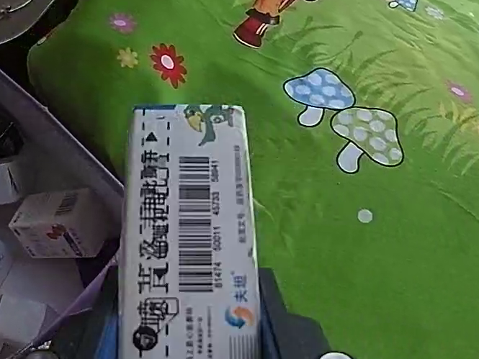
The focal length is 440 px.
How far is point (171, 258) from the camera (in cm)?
10.5
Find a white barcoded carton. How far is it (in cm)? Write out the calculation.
Pixel: (189, 242)
Edges: (123, 239), (254, 239)
Apparent size = 254 - 123 = 131 px
Actual size ≈ 3.2 cm
Depth = focal length · actual size / apparent size = 440 · 3.2 / 131 = 10.7 cm
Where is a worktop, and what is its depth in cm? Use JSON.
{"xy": [399, 293], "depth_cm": 23.2}
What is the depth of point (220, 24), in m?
0.36
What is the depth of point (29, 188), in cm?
41.0
